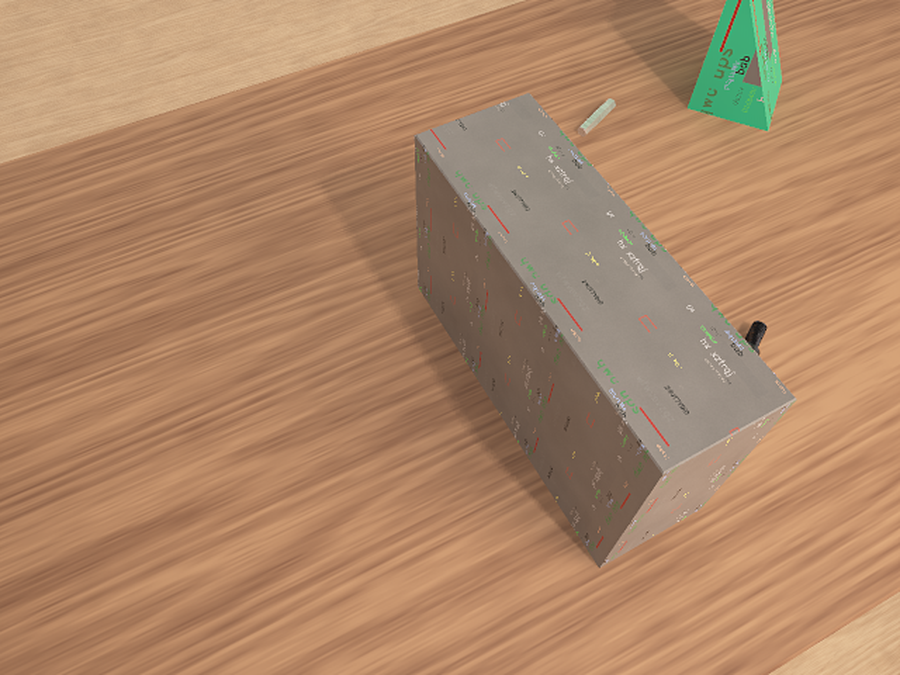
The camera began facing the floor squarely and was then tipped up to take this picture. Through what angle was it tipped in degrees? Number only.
32
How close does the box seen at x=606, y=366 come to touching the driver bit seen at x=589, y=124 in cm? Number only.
13.1
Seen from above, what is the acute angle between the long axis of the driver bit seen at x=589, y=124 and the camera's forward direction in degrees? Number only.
37
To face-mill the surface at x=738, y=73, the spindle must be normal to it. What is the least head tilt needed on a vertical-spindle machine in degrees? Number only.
90
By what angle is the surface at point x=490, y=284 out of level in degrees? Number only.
90
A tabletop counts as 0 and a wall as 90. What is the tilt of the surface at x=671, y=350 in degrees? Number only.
0
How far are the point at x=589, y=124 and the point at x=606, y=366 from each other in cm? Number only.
33.0
